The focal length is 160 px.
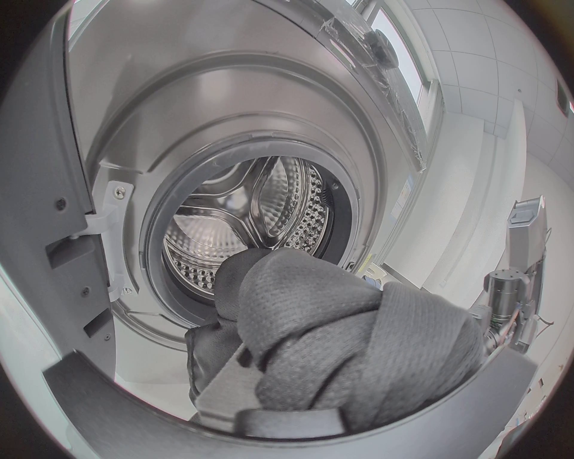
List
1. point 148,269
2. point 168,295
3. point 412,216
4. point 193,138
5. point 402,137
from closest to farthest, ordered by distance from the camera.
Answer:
1. point 193,138
2. point 148,269
3. point 168,295
4. point 402,137
5. point 412,216

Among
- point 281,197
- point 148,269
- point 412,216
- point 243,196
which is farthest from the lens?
point 412,216

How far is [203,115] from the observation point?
3.74 inches

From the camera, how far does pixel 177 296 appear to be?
0.18m

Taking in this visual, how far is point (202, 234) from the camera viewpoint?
0.44 meters

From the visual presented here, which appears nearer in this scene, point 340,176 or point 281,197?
point 340,176

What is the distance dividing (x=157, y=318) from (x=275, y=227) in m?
0.44

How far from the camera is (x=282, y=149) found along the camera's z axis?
0.14 meters

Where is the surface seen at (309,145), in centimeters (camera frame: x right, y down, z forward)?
(2.3, -8.7, 14.8)

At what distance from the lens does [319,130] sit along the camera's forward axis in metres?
0.15

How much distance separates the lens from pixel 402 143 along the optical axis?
0.694 ft

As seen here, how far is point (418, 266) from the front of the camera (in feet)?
5.82

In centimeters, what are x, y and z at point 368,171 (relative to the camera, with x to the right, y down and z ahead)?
(12.4, -8.9, 21.2)

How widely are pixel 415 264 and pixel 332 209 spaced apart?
7.870ft

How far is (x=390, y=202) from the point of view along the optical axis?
0.28 meters

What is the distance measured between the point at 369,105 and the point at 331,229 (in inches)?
8.85

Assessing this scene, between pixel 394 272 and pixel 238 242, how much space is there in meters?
2.48

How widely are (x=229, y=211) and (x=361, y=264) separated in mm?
378

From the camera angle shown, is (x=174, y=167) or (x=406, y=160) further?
(x=406, y=160)

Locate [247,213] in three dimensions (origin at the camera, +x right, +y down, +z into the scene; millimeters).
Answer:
(-119, -46, 455)

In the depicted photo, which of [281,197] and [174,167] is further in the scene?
[281,197]

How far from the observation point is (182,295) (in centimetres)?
19.8

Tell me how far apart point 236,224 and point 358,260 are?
356 mm
